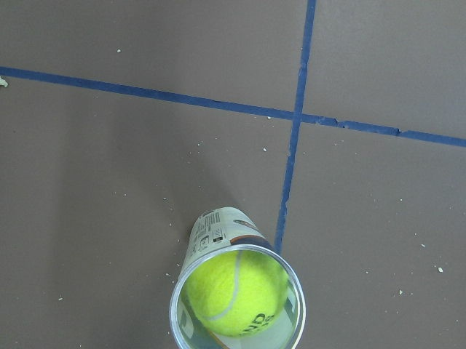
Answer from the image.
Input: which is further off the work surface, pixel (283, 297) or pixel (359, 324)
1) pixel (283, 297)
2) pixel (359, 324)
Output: 1
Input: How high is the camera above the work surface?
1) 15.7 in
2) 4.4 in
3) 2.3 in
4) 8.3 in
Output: 1
